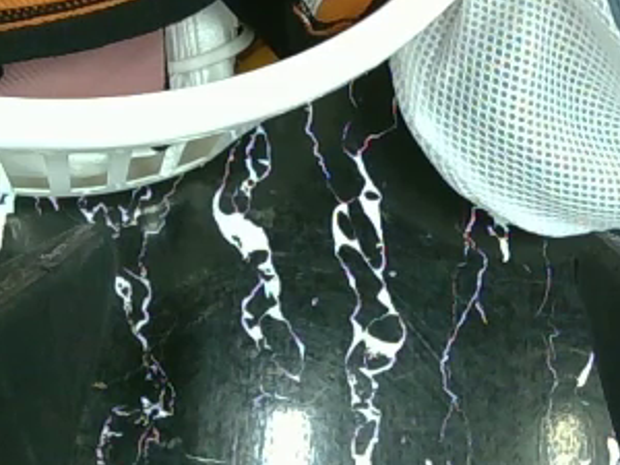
The camera sees point (410, 449) at a depth of thirty-six centimetres.
The distance from the camera to point (447, 356) is thirty-seven centimetres.
Point (34, 286) and point (420, 377) are twenty-seven centimetres apart.
Looking through the camera, point (302, 358) is about thirty-six centimetres away.
